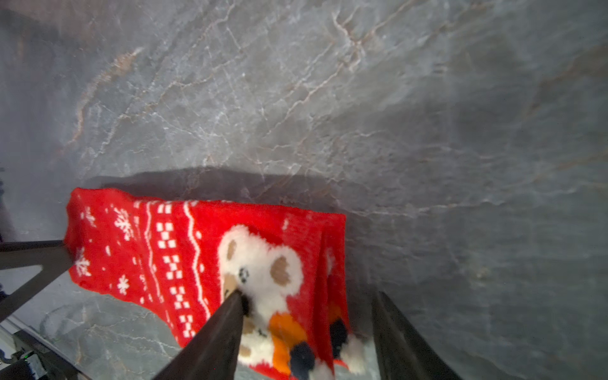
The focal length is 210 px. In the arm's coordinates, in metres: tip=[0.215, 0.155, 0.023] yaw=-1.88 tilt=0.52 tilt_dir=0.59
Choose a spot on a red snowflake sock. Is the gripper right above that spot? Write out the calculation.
Red snowflake sock: at (165, 255)
Spot straight below the gripper: (306, 306)
Offset right in the image ≈ -0.090 m
Offset up in the image ≈ 0.007 m
Image right, in the arm's axes = (cos(yaw), sin(yaw)) = (cos(-1.88), sin(-1.88)) = (-0.304, -0.953)
Image up, in the arm's axes = (-sin(yaw), cos(yaw)) = (0.953, -0.304)
Move = offset right · image right + offset up · image up = -0.090 · (-0.304, -0.953) + 0.007 · (0.953, -0.304) = (0.034, 0.084) m
Goal = tip + move = (0.215, 0.155) + (0.034, 0.084) = (0.249, 0.239) m
Length of the move = √(0.034² + 0.084²) = 0.091 m
Lined up (within 0.02 m)? 0.091 ≥ 0.02, so no
